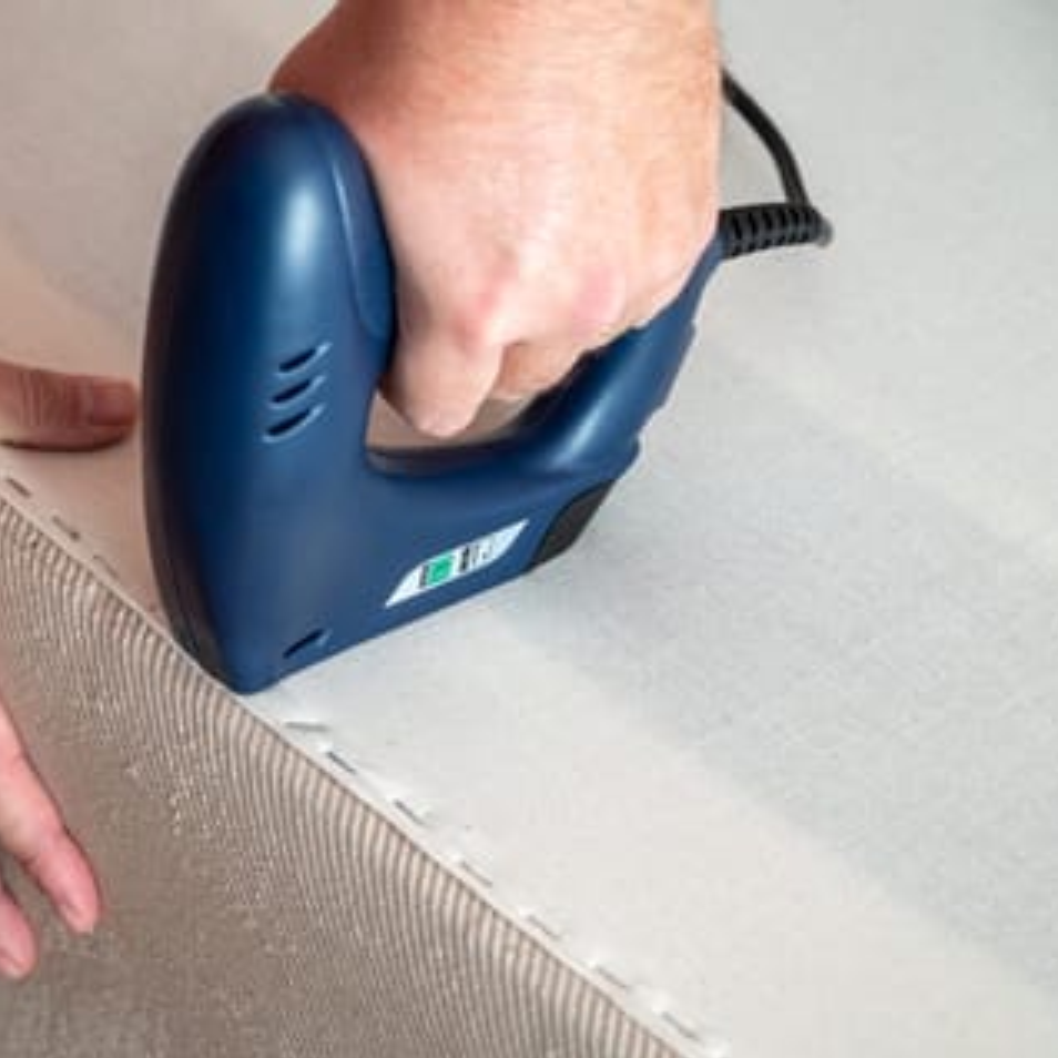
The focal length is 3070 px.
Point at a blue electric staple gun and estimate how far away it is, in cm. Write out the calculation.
Pixel: (311, 390)
Edge pixels: (151, 484), (823, 237)
Apparent span = sqrt((823 - 151)^2 + (484 - 237)^2) = 716 px
Real span ≈ 18.0 cm
Depth = focal length * real span / apparent span = 3070 * 18.0 / 716 = 77.2 cm
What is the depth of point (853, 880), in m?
0.788
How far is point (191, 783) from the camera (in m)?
0.827
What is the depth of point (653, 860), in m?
0.788
